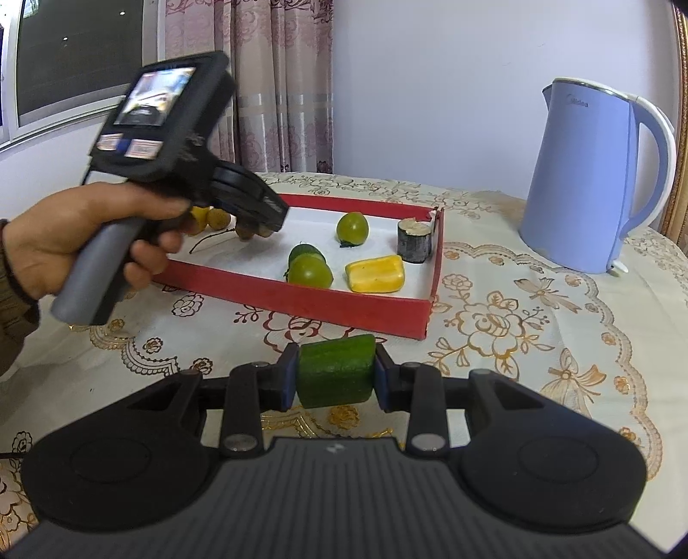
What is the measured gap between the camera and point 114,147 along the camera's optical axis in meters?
0.15

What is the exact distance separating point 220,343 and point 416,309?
14.3 cm

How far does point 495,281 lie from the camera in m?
0.29

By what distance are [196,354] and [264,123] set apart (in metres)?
0.88

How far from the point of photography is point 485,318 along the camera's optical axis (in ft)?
0.79

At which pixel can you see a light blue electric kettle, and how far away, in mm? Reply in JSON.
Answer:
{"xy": [589, 172], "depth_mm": 267}

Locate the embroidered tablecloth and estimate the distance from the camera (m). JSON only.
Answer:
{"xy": [516, 336], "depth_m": 0.221}

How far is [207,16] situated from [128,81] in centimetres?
35.4

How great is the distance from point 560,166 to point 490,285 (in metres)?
0.18

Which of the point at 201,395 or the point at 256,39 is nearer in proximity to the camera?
the point at 201,395

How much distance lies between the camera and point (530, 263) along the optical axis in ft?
1.06

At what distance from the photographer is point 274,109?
0.94 meters

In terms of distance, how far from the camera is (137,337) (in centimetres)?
22.4

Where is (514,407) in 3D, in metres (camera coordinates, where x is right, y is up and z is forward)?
(0.048, -0.036, 0.070)

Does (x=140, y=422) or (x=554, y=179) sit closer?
(x=140, y=422)

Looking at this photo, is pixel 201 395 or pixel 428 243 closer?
pixel 201 395

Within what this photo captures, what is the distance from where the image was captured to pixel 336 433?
0.16 meters

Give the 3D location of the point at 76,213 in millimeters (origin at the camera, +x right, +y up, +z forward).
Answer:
(-141, 32, 131)

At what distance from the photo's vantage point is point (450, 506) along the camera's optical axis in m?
0.04

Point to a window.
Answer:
(78, 56)
